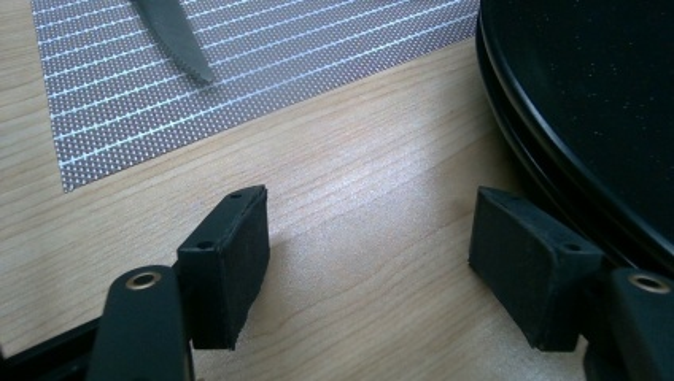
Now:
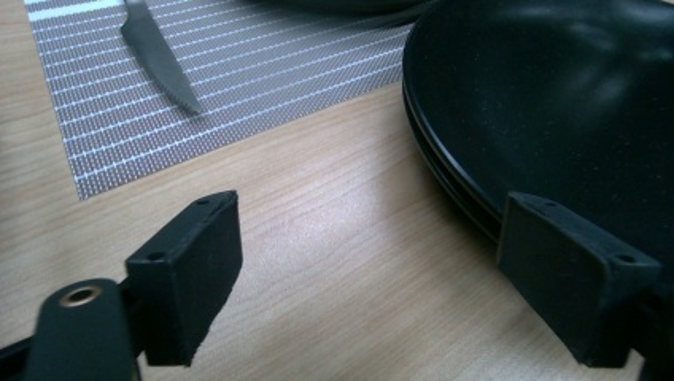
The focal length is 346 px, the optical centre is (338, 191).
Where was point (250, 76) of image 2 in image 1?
[274, 37]
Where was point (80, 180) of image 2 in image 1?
[65, 166]
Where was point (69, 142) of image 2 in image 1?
[56, 118]
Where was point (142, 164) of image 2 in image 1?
[139, 147]
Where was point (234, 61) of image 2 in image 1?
[256, 17]
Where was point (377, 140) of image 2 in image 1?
[435, 117]
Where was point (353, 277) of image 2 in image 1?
[405, 306]
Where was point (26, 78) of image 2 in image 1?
[15, 42]
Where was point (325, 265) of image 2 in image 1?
[366, 289]
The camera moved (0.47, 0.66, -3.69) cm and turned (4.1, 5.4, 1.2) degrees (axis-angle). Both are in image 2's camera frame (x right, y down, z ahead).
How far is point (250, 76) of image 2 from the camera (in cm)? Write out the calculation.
In image 1: (274, 37)
Lens distortion: small
Corrected for the turn = (274, 37) rotated by (-4.1, -5.4, -1.2) degrees = (239, 64)
Shift in y = 64 - 76 = -12 px
Pixels from centre = 64 - 191 = -127 px
Depth = (focal length × move down - pixels from centre × move ahead) / shift = (346 × 0.66 - (-127) × (-3.69)) / (-12) = (228.36 - 468.63) / (-12) = -240.27 / (-12) = 20.0 cm
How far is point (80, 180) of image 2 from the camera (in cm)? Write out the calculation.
In image 1: (65, 166)
Lens distortion: small
Corrected for the turn = (65, 166) rotated by (-4.1, -5.4, -1.2) degrees = (8, 196)
Shift in x = 8 - 80 = -72 px
Pixels from centre = 8 - 338 = -330 px
Depth = (focal length × move right - pixels from centre × move ahead) / shift = (346 × 0.47 - (-330) × (-3.69)) / (-72) = (162.62 - 1217.7) / (-72) = -1055.08 / (-72) = 14.7 cm
